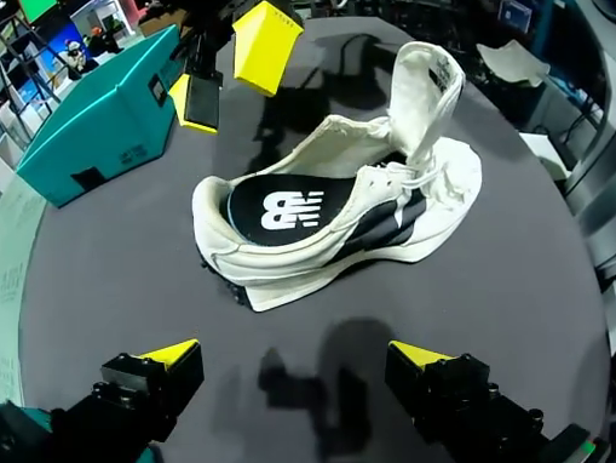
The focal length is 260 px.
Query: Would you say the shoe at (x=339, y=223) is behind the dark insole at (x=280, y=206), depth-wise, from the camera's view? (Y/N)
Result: N.
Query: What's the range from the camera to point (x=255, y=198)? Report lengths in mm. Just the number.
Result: 176
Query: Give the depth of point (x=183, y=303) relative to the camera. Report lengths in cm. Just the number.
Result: 23.1
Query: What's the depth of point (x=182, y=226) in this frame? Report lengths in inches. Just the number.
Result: 10.9
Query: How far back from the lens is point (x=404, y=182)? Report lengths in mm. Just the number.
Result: 165
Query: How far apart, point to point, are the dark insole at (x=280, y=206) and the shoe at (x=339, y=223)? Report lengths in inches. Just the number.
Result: 1.9
